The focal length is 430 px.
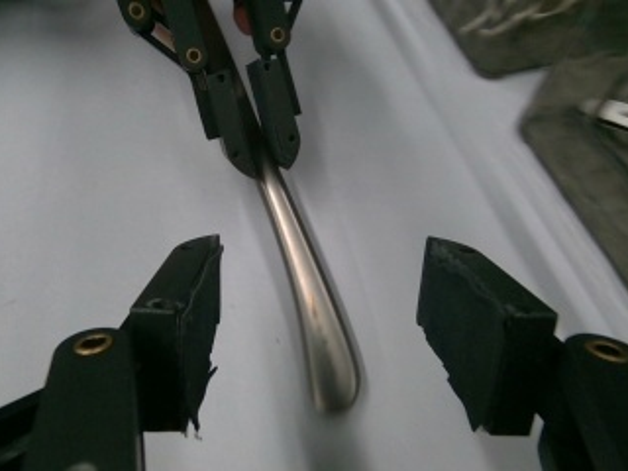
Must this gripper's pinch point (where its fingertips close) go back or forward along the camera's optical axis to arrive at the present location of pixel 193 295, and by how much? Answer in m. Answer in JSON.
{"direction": "back", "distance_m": 0.039}

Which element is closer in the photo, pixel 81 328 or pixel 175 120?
pixel 81 328

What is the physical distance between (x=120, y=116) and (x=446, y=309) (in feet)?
0.617

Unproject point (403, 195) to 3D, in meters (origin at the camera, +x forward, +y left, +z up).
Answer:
(0.189, -0.038, 0.017)

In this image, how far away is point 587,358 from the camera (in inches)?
2.65

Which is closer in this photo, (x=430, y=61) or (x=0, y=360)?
(x=0, y=360)

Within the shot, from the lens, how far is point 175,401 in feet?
0.228

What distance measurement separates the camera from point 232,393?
145 mm

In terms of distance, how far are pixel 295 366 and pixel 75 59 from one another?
21.0 centimetres

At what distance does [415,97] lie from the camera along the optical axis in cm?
21.9

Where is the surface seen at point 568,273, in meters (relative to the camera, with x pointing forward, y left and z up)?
(0.173, -0.098, -0.015)

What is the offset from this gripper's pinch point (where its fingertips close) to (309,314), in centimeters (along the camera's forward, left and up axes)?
(4.8, 0.1, -2.3)

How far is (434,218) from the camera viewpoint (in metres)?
0.184

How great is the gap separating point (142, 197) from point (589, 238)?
188mm

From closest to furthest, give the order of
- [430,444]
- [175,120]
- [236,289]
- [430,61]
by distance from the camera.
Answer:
[430,444]
[236,289]
[175,120]
[430,61]

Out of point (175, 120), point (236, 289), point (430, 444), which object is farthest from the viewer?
point (175, 120)

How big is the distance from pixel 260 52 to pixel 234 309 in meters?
0.099

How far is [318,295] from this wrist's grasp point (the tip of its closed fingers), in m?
0.054

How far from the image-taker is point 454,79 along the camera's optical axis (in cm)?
22.6

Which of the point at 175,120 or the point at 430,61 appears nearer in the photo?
the point at 175,120

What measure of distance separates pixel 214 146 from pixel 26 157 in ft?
0.302

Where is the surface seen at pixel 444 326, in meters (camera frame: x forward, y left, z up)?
(0.092, -0.027, -0.019)

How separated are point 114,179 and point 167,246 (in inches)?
1.82

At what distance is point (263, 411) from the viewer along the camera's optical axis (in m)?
0.143

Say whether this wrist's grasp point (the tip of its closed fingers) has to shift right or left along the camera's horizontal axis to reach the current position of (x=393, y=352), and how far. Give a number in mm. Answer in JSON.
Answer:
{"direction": "right", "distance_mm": 29}

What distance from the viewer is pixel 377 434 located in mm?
141

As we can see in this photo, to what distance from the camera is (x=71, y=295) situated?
16.1 cm
